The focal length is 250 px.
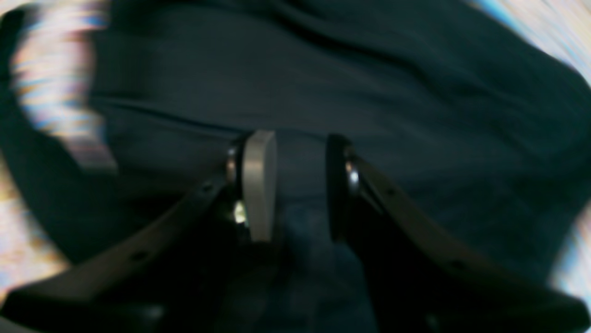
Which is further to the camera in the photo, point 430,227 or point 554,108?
point 554,108

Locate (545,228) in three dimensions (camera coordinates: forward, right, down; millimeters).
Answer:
(193, 193, 47)

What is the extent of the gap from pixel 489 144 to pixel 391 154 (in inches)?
3.35

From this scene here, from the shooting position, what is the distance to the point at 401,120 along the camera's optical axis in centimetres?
21.0

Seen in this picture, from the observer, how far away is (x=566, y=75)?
0.228m

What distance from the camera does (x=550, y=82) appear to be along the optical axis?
8.85 inches

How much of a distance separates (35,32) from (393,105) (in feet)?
1.103

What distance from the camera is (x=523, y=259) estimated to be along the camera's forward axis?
0.185 meters

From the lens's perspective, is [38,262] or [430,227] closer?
[430,227]

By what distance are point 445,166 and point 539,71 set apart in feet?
0.468

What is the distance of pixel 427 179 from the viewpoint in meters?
0.189

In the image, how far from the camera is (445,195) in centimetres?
19.1

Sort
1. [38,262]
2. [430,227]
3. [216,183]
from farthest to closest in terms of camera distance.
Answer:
[38,262] → [216,183] → [430,227]

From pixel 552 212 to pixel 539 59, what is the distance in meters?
0.140

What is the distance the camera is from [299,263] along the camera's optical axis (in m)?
0.175

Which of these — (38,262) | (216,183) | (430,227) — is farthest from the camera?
(38,262)

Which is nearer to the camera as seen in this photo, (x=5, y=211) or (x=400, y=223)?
(x=400, y=223)

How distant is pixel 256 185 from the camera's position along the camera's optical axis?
0.091m

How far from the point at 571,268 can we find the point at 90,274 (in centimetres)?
29.7

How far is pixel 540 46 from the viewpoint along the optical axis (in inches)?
10.31

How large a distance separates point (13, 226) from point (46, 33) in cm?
17.9

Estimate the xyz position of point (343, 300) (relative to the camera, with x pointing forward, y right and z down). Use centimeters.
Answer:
(16.8, 3.2, 8.9)

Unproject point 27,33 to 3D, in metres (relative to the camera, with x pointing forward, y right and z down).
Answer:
(0.232, -0.252, -0.126)
